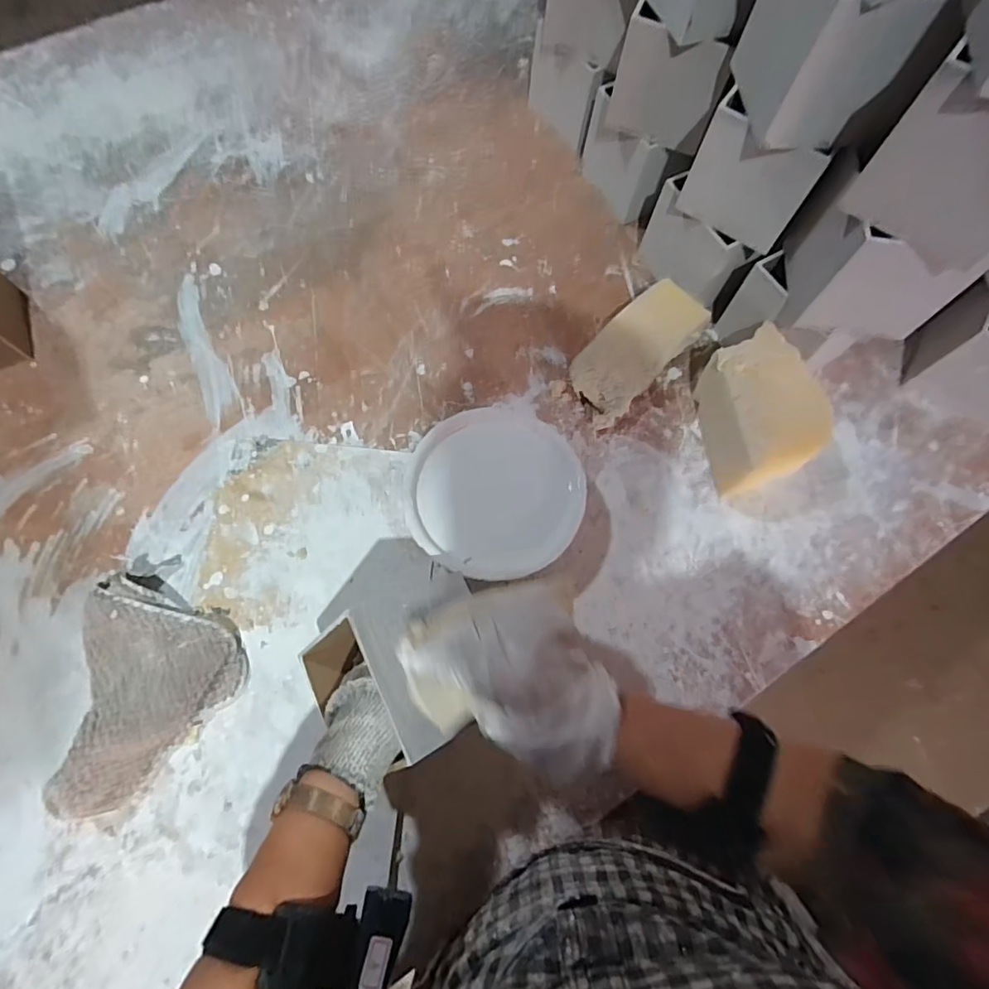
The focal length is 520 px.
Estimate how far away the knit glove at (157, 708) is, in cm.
46.4
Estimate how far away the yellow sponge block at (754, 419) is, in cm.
57.5
